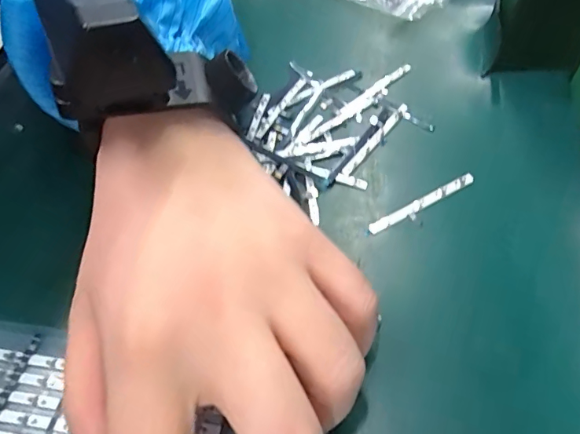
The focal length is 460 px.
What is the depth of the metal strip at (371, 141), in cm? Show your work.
Edge pixels: (406, 106), (343, 175)
Actual span ≈ 5.0 cm
Span in the image = √((406 − 343)² + (175 − 106)²) = 93 px
Depth = focal length × actual span ÷ span in the image = 460 × 5.0 ÷ 93 = 24.7 cm
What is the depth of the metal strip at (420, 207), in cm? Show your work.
Edge pixels: (369, 232), (473, 178)
Actual span ≈ 5.6 cm
Span in the image = √((473 − 369)² + (232 − 178)²) = 117 px
Depth = focal length × actual span ÷ span in the image = 460 × 5.6 ÷ 117 = 22.0 cm
